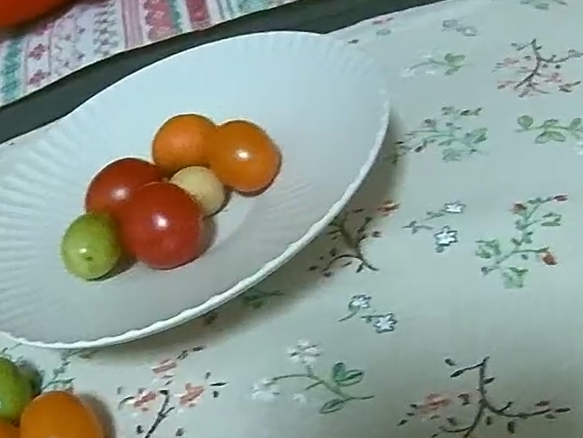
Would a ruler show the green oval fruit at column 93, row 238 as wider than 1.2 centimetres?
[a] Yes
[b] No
[a]
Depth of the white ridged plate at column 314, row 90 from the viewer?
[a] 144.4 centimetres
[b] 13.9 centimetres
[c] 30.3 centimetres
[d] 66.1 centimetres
[c]
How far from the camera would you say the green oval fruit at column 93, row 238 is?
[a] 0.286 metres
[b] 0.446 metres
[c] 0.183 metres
[a]
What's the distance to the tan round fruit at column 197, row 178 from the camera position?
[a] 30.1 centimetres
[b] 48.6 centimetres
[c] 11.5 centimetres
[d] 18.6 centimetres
[a]
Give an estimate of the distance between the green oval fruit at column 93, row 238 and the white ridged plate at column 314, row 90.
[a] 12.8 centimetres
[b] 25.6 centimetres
[a]
